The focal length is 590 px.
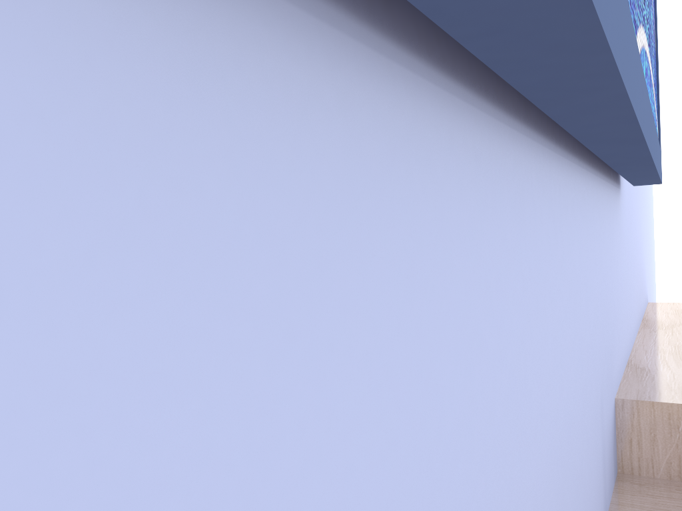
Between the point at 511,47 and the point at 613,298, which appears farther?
the point at 613,298

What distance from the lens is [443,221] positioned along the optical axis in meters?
0.27

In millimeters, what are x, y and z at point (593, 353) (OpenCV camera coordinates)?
(311, 121, 729)

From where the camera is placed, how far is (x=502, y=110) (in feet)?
1.22

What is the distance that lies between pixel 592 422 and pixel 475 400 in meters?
0.48

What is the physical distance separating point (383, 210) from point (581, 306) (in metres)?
0.50

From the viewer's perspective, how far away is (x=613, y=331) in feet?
3.16

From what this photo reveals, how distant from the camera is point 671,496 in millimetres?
865

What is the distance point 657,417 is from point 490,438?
0.74m

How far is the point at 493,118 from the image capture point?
35 cm

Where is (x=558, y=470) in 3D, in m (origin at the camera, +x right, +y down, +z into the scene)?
(0.19, 0.18, 0.51)

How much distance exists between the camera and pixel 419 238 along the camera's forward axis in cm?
25

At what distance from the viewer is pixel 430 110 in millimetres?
262

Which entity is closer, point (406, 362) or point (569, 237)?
point (406, 362)

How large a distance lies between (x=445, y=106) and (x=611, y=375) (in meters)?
0.78

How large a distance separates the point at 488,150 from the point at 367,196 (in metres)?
0.16

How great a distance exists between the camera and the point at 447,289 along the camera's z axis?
0.90ft

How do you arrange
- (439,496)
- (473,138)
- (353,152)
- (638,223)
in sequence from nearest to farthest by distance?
(353,152) < (439,496) < (473,138) < (638,223)

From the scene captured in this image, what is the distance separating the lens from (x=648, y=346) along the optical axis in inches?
52.6

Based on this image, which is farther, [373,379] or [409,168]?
[409,168]

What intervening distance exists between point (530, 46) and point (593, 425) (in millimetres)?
608

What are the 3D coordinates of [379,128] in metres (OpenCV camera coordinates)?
(0.01, -0.05, 0.22)

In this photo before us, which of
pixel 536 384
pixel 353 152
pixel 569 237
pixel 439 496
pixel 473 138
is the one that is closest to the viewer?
pixel 353 152
